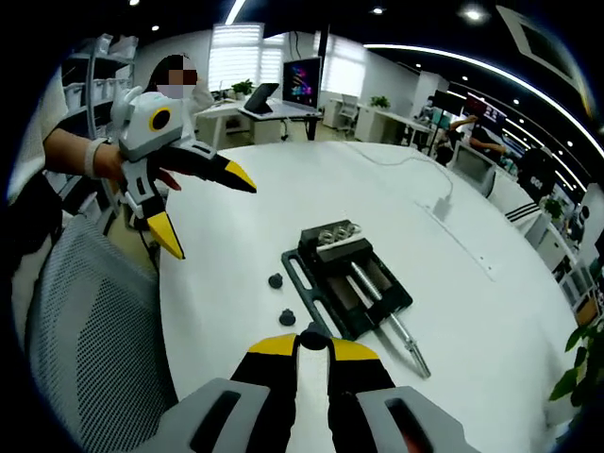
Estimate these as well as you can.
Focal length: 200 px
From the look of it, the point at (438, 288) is 27.3 cm from the camera.
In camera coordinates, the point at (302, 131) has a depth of 325.8 cm.
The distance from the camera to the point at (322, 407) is 14.6 cm.
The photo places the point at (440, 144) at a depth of 303.6 cm.
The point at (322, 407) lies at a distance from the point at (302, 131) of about 376.5 cm.
